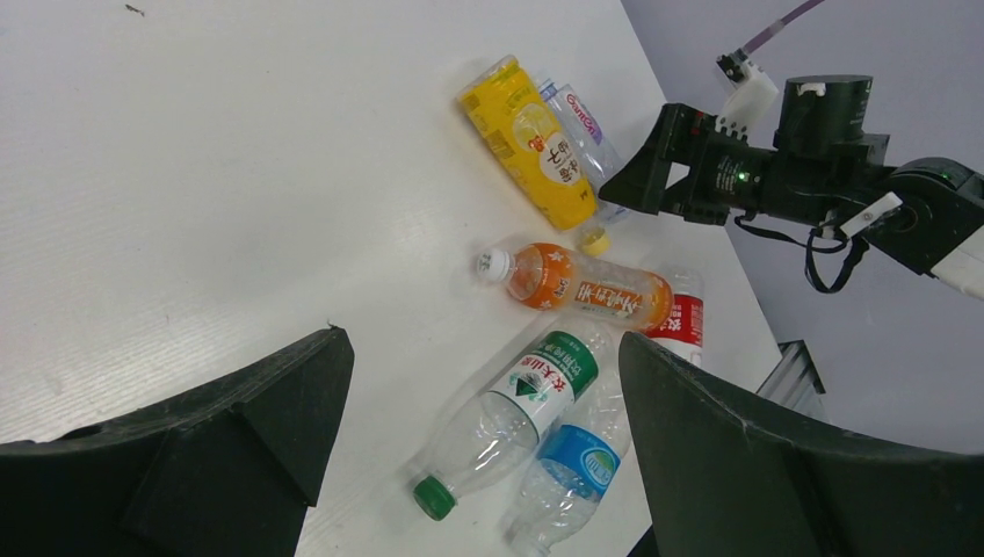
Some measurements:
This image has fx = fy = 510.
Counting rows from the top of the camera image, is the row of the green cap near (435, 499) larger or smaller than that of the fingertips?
The row number is larger for the green cap near (435, 499).
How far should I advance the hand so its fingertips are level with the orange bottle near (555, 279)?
Around 20.8 centimeters to go.
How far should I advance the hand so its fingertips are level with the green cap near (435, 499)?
Around 3.0 centimeters to go.
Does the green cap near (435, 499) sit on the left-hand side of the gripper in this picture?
yes
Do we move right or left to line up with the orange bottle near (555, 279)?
The orange bottle near (555, 279)? right.
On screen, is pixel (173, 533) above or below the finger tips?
Pixel (173, 533) appears below the finger tips in the 2D image.
